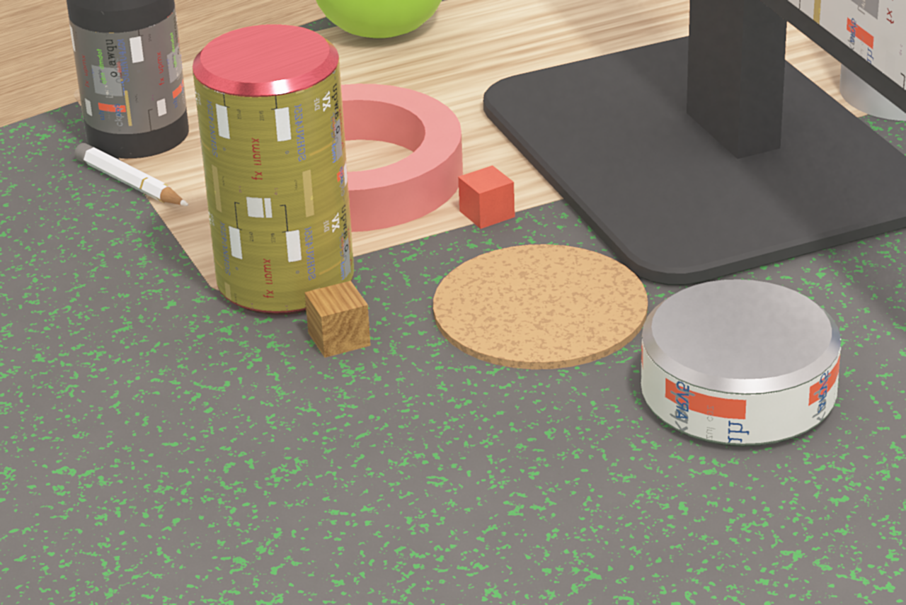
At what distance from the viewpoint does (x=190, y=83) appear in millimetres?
1222

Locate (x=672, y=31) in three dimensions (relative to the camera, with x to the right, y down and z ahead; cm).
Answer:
(12.7, -15.6, 125.5)

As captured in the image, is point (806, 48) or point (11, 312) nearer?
point (11, 312)

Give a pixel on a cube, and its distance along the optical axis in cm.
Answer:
(337, 319), 98.4 cm

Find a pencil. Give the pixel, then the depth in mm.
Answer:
(127,174), 1122 mm

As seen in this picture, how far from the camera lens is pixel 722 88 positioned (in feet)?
3.63

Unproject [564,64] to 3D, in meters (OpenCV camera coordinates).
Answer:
(0.062, -0.131, 1.203)

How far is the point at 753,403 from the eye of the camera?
0.91 meters

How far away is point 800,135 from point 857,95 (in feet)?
0.19

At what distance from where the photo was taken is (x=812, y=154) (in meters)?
1.11

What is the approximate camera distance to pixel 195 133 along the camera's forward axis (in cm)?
117.3

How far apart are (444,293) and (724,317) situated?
0.480 ft

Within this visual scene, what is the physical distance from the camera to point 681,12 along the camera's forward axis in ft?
4.19

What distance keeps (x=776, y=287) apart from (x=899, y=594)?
0.17 metres

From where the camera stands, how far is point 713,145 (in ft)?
3.68

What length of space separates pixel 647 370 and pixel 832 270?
0.483 ft

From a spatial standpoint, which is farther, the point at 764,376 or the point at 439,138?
the point at 439,138

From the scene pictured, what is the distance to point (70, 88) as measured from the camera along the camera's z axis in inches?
102.54
